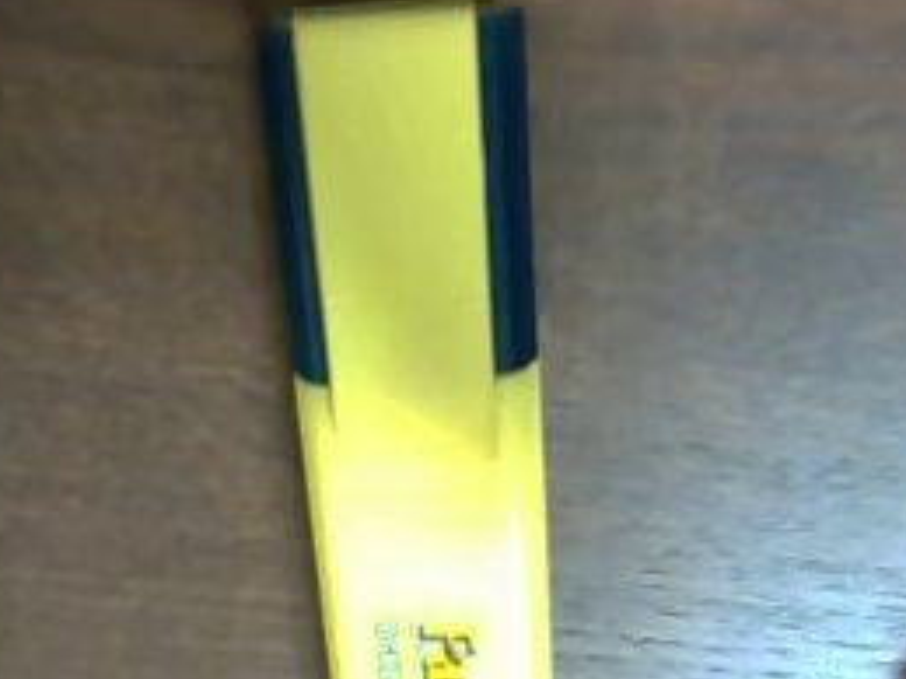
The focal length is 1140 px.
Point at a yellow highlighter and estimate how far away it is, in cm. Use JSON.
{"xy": [393, 78], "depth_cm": 9.7}
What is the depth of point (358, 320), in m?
0.11
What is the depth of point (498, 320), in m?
0.11
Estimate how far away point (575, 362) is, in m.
0.12
